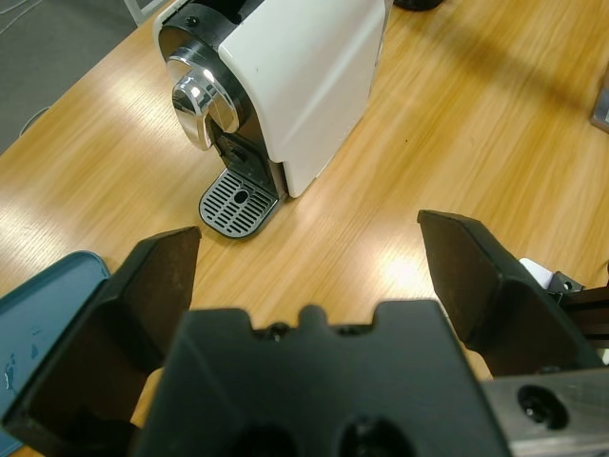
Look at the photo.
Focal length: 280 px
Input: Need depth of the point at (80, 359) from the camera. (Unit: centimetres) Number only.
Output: 6.3
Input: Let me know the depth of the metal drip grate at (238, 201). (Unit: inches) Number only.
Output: 14.0
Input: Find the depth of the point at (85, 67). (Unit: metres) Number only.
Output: 1.462
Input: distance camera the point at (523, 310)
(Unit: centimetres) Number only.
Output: 7.2
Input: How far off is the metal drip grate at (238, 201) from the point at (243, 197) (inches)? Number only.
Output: 0.3
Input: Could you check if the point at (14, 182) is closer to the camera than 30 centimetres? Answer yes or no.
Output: No.
